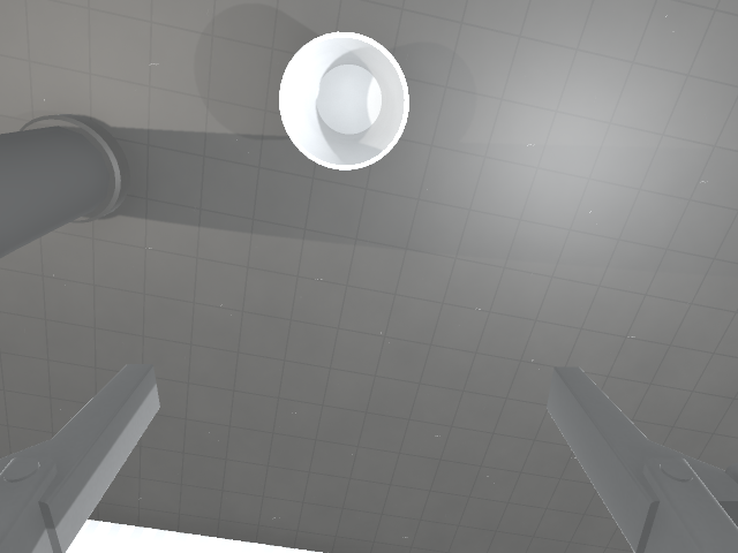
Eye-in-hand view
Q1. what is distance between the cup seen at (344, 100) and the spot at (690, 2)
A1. I'd say 278 millimetres.

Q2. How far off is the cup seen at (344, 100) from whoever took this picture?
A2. Close to 390 millimetres.

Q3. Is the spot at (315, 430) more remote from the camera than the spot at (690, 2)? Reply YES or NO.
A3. YES.

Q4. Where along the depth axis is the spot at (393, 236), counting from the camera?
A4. Looks like 439 millimetres.

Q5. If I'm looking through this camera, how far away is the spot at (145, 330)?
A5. About 476 millimetres from the camera.

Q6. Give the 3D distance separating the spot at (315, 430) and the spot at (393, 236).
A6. Around 238 millimetres.

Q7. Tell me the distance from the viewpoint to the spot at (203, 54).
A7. 381 millimetres.

